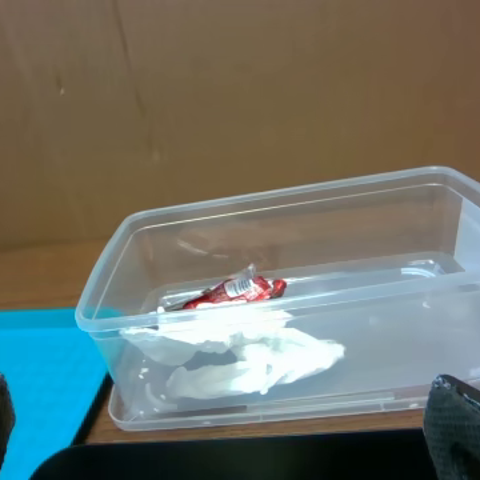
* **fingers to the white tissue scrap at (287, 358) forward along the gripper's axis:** 172 millimetres
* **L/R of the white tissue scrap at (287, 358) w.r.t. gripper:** right
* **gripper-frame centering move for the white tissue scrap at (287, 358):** 49 millimetres to the right / 133 millimetres down
